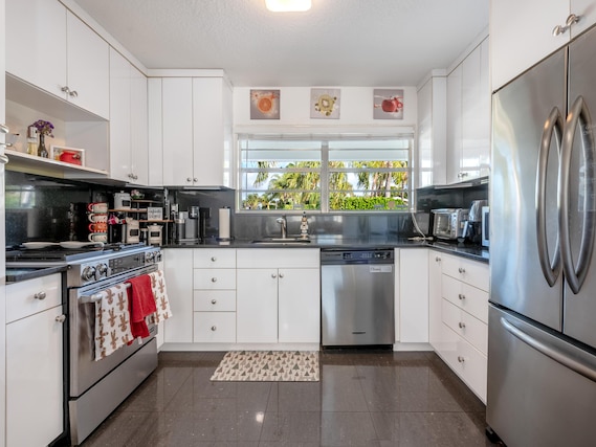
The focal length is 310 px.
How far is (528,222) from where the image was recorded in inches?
51.9

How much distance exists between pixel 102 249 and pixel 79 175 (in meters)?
0.74

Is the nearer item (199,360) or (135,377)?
(135,377)

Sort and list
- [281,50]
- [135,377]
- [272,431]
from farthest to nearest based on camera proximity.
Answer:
[281,50] > [135,377] > [272,431]

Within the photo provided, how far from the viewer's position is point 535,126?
50.3 inches

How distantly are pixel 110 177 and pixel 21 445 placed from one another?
5.42 ft

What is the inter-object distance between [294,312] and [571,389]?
1.86 m

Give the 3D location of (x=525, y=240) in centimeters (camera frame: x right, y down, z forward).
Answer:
(101, 8, 134)

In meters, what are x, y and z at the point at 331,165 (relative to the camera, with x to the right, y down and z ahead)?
(0.37, -0.63, 3.36)

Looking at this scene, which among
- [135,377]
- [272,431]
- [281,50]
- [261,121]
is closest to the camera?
[272,431]

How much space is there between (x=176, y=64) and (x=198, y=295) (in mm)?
2037

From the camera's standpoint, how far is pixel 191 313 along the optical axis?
8.70ft

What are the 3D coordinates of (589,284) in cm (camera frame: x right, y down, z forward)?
(100, 21, 103)

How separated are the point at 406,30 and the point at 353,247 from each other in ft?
5.50

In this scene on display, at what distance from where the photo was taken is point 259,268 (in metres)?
2.64

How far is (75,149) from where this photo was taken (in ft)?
7.14

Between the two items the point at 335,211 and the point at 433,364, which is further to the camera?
the point at 335,211

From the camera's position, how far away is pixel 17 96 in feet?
6.15

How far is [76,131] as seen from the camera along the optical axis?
2.32m

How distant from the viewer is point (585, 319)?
1.06 metres

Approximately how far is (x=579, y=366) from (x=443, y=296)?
1341mm

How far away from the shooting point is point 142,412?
74.3 inches
